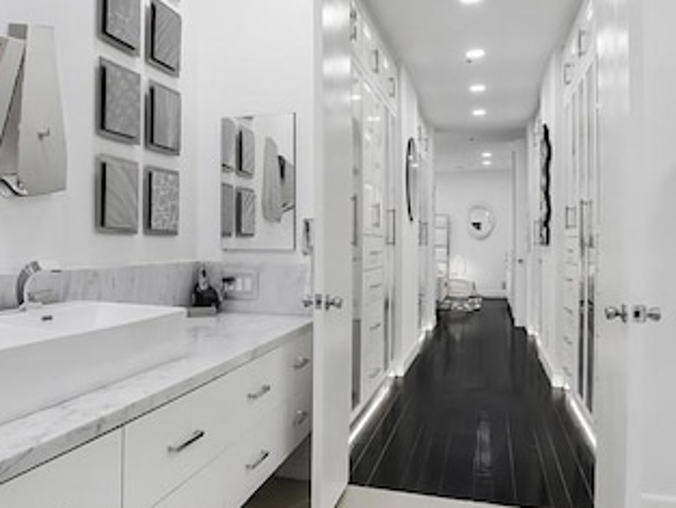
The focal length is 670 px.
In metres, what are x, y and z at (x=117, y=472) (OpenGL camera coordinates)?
(-0.46, -0.45, -1.35)

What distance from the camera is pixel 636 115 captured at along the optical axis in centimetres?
233

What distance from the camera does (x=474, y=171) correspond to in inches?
525

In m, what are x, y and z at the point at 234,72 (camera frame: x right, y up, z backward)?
(-0.52, 0.89, -3.18)

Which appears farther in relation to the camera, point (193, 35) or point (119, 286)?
point (193, 35)

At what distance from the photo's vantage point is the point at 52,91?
2.06 meters

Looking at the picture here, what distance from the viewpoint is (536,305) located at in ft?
24.9

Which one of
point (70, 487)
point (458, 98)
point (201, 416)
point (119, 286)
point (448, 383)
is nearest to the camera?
point (70, 487)

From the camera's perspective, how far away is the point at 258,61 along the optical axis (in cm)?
315

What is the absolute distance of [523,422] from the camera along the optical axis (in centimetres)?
442

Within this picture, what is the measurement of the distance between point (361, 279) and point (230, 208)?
48.2 inches

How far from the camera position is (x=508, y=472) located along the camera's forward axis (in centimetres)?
350

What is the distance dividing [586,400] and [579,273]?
77 cm

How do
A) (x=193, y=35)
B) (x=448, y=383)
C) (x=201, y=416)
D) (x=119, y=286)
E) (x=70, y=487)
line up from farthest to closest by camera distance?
(x=448, y=383), (x=193, y=35), (x=119, y=286), (x=201, y=416), (x=70, y=487)

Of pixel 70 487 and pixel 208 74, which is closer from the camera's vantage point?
pixel 70 487

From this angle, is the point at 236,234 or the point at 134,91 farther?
the point at 236,234

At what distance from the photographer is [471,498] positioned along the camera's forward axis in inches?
123

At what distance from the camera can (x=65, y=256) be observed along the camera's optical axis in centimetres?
223

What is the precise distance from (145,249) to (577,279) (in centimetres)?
291

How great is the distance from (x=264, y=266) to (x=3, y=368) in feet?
6.54

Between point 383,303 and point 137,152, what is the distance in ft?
8.80

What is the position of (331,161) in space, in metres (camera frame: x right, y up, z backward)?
(-0.04, 0.36, -2.59)

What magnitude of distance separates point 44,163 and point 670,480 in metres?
2.70
